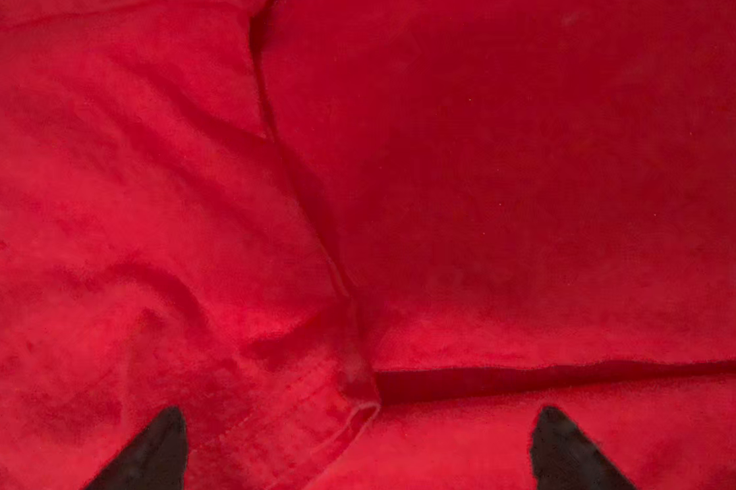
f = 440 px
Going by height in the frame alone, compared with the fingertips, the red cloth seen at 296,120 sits higher.
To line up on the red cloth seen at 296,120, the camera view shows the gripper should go up.
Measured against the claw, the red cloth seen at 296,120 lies left.
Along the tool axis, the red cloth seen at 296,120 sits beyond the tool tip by 3.7 inches.
